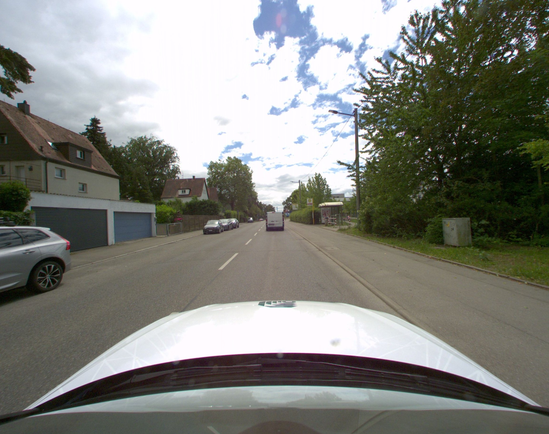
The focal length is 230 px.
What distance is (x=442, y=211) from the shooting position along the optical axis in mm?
10809

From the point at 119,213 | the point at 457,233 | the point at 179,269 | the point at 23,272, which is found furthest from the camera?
the point at 119,213

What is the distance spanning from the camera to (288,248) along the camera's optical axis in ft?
34.5

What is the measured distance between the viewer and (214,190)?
75853 millimetres

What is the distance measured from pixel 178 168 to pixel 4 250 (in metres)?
75.5

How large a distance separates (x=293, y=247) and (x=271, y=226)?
457 inches

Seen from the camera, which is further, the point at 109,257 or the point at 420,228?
the point at 420,228

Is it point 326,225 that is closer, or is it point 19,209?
point 19,209

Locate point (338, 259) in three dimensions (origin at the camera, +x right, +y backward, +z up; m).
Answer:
(2.07, -7.47, -1.36)

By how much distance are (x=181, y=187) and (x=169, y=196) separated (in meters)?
3.79

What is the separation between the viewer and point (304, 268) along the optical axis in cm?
658

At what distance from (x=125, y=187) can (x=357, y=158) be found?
145 feet

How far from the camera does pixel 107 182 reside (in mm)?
25499

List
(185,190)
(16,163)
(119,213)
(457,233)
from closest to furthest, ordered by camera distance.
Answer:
1. (457,233)
2. (119,213)
3. (16,163)
4. (185,190)

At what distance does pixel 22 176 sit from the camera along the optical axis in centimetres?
1826

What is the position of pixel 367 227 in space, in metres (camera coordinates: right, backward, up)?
(5.85, -14.46, -0.65)

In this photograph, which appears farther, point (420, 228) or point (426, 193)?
point (426, 193)

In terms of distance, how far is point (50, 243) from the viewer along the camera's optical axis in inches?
229

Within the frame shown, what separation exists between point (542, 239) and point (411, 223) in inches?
166

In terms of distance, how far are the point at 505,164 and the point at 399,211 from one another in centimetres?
440

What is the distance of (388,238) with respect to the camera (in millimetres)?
12029

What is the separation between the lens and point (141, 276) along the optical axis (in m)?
6.47

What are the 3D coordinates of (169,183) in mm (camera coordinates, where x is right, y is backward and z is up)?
(-25976, -56631, 8067)
